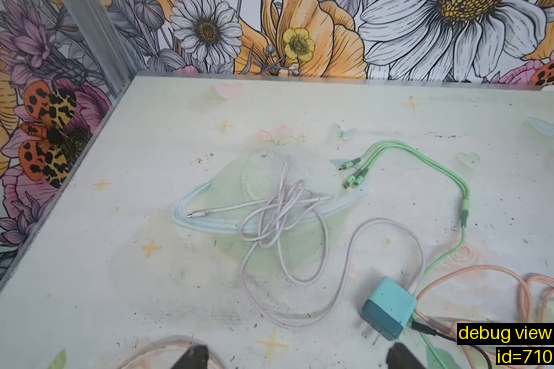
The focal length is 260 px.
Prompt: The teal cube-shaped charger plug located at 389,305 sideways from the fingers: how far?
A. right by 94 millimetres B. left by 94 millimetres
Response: A.

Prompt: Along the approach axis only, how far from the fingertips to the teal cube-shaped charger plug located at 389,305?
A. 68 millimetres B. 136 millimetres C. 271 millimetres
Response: B.

